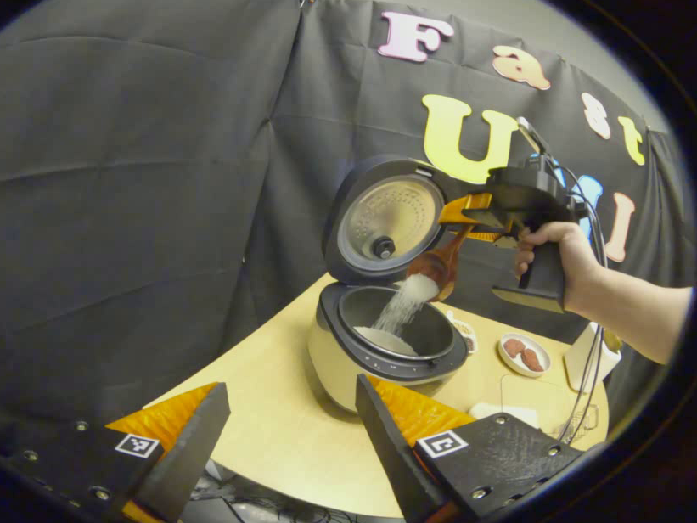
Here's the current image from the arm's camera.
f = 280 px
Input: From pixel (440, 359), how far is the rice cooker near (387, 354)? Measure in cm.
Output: Just about 8.8 centimetres.
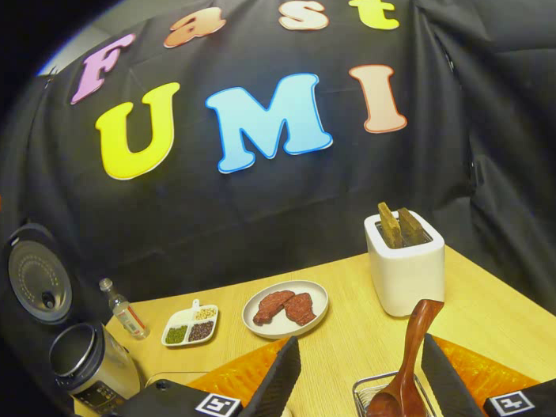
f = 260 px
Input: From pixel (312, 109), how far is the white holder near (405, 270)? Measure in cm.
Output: Just about 64.6 centimetres.
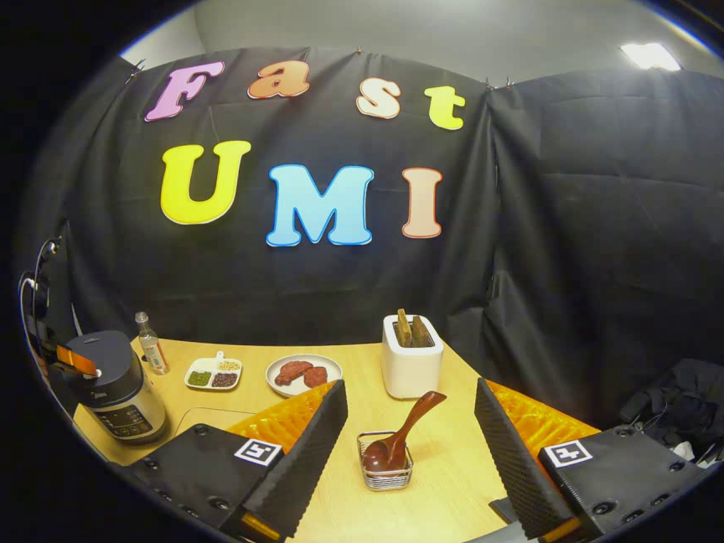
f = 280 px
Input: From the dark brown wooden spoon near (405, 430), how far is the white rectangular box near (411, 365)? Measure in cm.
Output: Just about 22.3 centimetres.
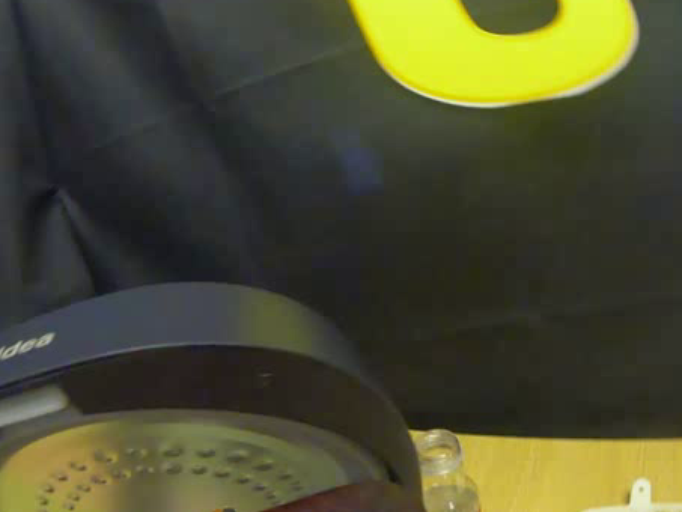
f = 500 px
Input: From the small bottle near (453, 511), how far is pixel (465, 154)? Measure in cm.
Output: Just about 39.4 centimetres.
